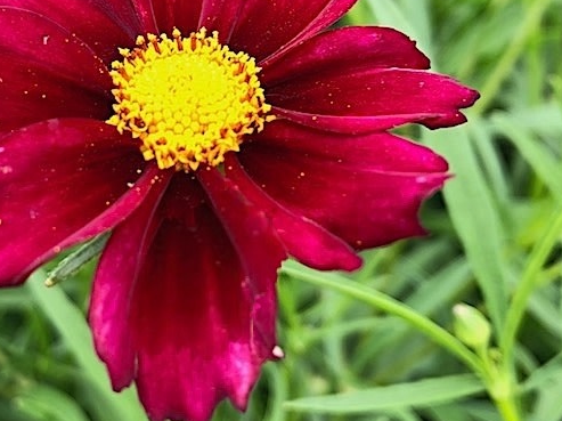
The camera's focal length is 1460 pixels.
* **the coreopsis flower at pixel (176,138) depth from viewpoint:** 4.7 in.
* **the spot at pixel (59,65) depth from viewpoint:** 4.7 in.
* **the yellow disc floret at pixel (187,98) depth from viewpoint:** 4.7 in.
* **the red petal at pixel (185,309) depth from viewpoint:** 4.3 in.
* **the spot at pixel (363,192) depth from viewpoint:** 4.4 in.
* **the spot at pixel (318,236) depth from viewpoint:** 4.3 in.
